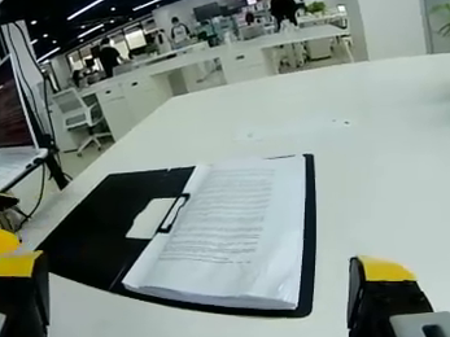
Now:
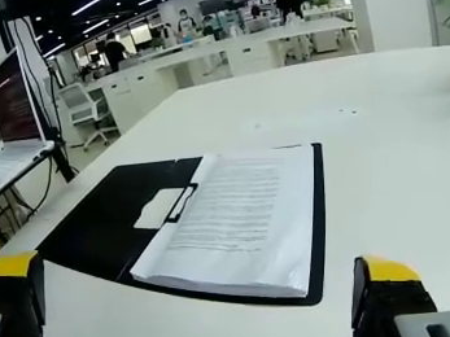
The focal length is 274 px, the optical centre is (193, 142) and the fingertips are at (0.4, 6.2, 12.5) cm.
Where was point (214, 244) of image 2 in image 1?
[205, 255]
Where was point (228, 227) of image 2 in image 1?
[219, 239]
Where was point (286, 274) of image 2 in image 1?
[276, 287]
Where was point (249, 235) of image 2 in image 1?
[240, 247]
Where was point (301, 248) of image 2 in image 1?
[291, 261]
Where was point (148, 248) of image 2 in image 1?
[140, 258]
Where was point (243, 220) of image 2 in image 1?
[234, 232]
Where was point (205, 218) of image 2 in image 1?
[197, 229]
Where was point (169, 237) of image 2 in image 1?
[161, 248]
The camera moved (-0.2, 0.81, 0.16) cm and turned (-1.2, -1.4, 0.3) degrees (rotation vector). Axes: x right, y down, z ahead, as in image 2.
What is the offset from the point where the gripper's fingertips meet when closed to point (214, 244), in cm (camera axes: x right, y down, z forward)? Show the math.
Same point in image 1: (205, 255)
Lens distortion: small
Corrected for the turn = (205, 255) rotated by (1.2, 1.4, -0.3) degrees = (212, 248)
Parallax in y = 248 - 244 = 4 px, too small to triangulate
Depth by eye: about 31.9 cm
Right of the camera: about 2.6 cm
Down from the camera: about 12.5 cm
From the fingertips = (right, down, depth) - fingertips = (2.6, 12.5, 31.9) - (0.4, 6.2, 12.5) = (2.2, 6.3, 19.4) cm
Would the fingertips close on that exact spot? no
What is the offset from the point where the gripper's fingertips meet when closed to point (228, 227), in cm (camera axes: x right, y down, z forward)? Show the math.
Same point in image 1: (219, 239)
Lens distortion: small
Corrected for the turn = (219, 239) rotated by (1.2, 1.4, -0.3) degrees = (226, 233)
Parallax in y = 233 - 227 = 6 px, too small to triangulate
Depth by eye: about 34.1 cm
Right of the camera: about 4.6 cm
Down from the camera: about 11.1 cm
From the fingertips = (right, down, depth) - fingertips = (4.6, 11.1, 34.1) - (0.4, 6.2, 12.5) = (4.2, 4.9, 21.6) cm
Would the fingertips close on that exact spot? no
